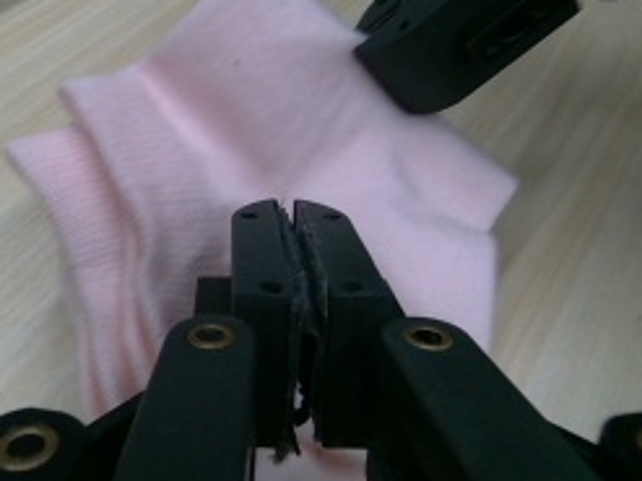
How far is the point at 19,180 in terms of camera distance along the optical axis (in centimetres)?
13.6

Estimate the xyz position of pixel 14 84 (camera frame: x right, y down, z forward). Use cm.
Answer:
(-9.0, -4.6, 15.3)

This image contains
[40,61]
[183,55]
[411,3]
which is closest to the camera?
[183,55]

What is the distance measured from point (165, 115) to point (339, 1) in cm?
13.4

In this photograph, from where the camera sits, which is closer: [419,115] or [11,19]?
[419,115]

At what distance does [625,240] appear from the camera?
0.572 feet

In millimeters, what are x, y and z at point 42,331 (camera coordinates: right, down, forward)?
(-62, 20, 118)

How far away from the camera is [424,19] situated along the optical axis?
11.3 cm

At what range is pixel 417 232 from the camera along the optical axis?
0.347ft

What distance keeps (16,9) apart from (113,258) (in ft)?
0.413

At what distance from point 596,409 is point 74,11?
18.7 centimetres

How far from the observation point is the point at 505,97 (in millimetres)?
198

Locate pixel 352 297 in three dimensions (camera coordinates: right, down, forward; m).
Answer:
(0.004, 0.007, 0.071)

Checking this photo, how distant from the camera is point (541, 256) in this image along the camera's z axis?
16.4cm

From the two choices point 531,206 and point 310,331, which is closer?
point 310,331

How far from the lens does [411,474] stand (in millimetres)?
64

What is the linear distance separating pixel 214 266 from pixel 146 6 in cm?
13.0

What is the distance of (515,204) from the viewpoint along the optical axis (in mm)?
172

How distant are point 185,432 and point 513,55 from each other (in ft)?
0.328

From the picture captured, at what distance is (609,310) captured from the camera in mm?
159

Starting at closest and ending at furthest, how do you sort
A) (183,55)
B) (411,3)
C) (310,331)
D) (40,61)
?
(310,331) → (183,55) → (411,3) → (40,61)

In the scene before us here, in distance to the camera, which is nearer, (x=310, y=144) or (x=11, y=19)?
(x=310, y=144)
